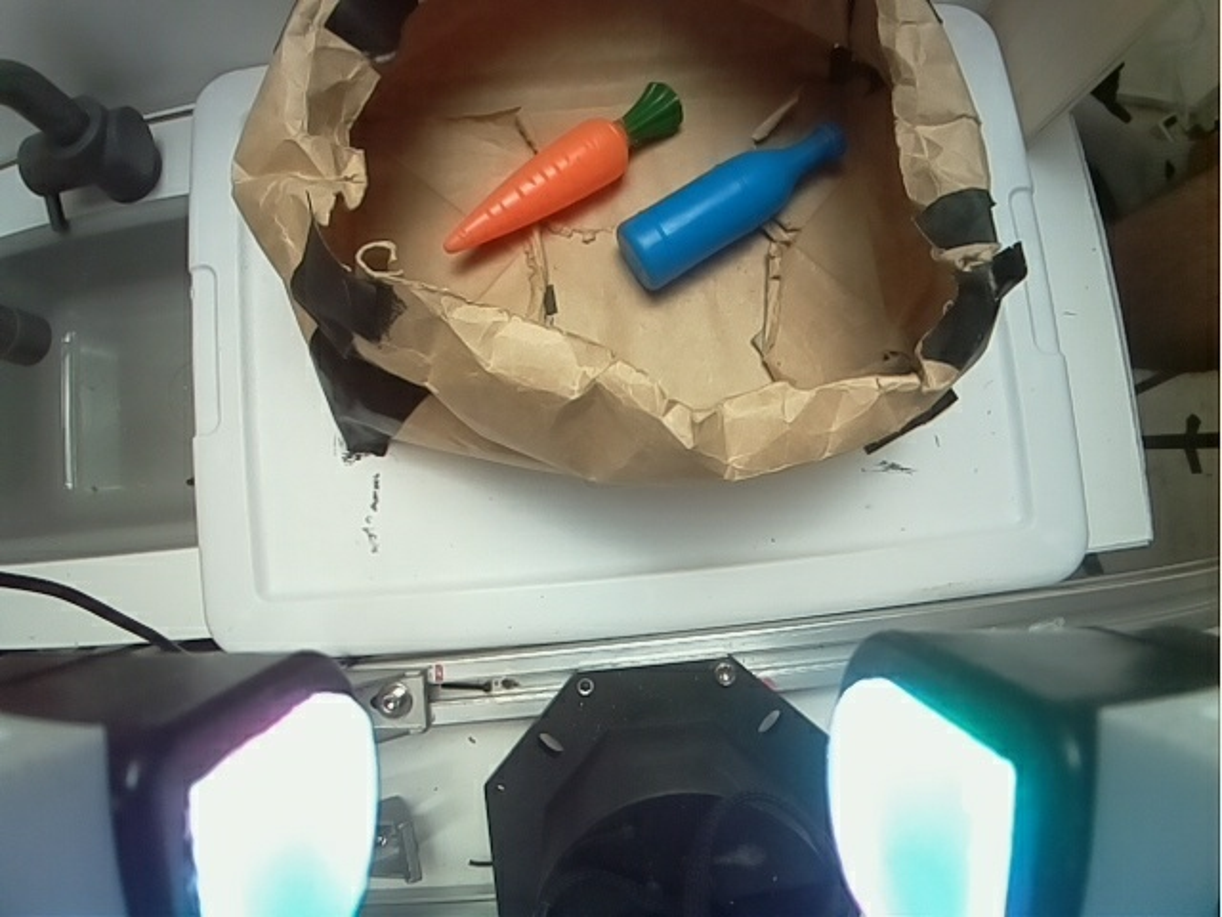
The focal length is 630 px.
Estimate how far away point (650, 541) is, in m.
0.291
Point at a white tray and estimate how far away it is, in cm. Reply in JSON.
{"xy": [413, 549], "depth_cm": 29.1}
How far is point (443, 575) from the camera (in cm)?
29.0
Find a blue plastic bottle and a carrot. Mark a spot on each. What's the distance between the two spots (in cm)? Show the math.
Blue plastic bottle: pixel (745, 191), depth ~ 27.8 cm
Carrot: pixel (583, 161), depth ~ 28.6 cm
Offset across the image ~ 7.5 cm
Depth offset = 28.6 - 27.8 = 0.8 cm
Distance = sqrt(offset across the image**2 + depth offset**2) = sqrt(7.5**2 + 0.8**2) = 7.5 cm
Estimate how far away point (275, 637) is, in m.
0.287
